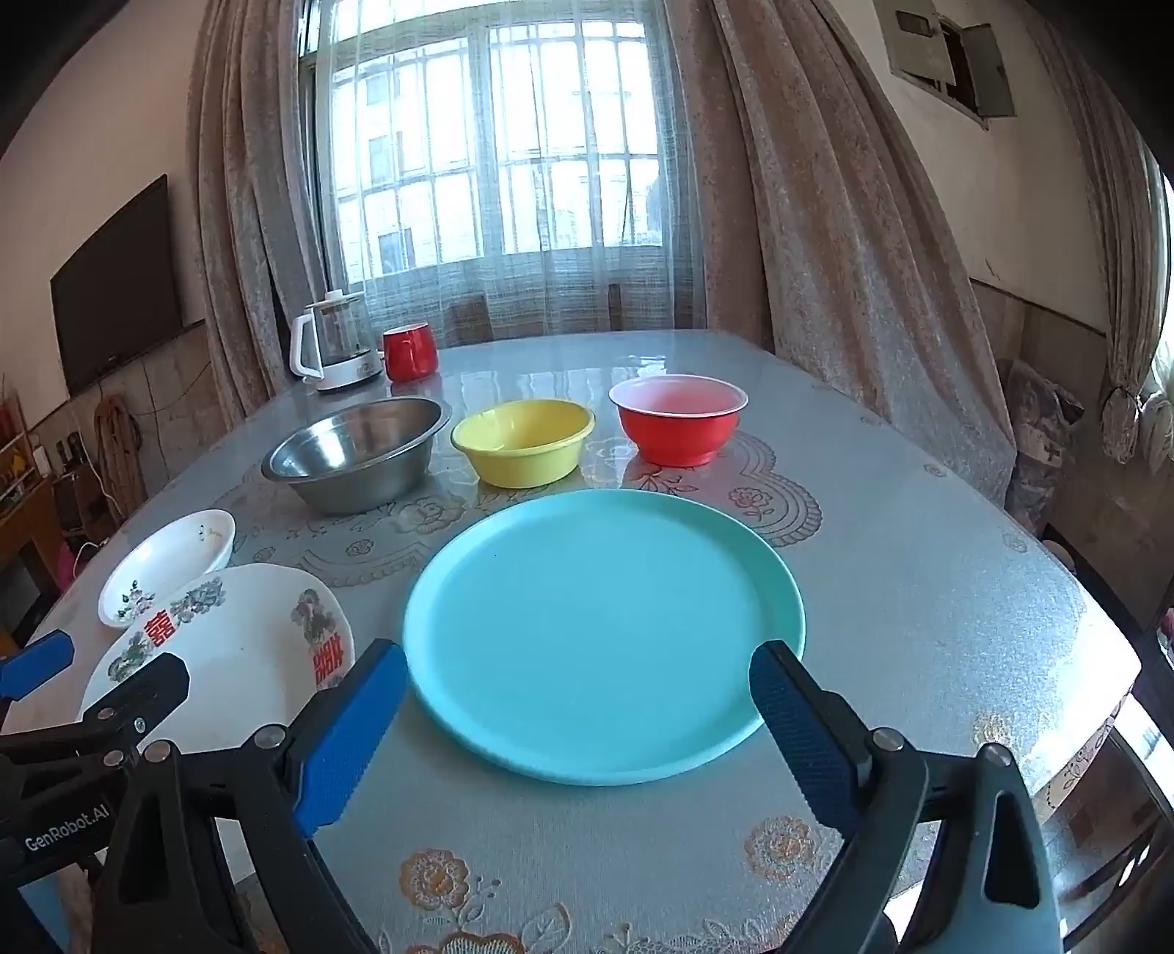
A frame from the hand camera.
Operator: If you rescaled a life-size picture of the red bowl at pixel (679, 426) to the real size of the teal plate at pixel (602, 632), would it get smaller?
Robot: No
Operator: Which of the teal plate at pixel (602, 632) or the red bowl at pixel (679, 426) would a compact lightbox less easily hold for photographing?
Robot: The teal plate
